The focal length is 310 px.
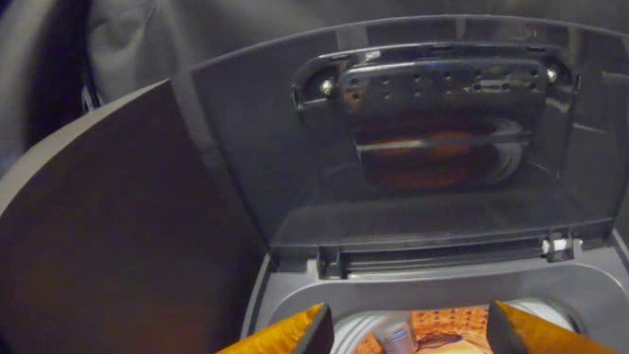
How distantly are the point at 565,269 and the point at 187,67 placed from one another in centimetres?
60.6

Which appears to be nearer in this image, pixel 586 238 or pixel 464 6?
pixel 586 238

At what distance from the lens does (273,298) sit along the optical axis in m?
0.29

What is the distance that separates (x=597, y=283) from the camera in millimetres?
181

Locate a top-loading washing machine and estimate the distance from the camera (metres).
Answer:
(609, 292), 0.165 metres

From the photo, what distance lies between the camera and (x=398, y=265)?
275mm

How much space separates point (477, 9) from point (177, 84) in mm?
488

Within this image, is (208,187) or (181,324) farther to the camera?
(208,187)

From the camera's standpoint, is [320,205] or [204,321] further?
[320,205]

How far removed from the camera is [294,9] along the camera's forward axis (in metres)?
0.37

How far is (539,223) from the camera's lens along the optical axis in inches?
9.46

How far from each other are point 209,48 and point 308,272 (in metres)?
0.40

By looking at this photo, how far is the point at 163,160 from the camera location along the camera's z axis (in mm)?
226

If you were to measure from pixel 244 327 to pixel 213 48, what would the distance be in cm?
43.4

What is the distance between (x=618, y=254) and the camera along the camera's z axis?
0.19 metres

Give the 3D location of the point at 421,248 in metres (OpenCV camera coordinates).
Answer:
(0.099, 0.079, 0.275)

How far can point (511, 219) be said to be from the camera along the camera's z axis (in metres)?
0.25

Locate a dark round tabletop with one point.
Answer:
[104,245]

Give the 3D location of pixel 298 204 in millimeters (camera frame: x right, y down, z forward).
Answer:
(-16, 29, 301)
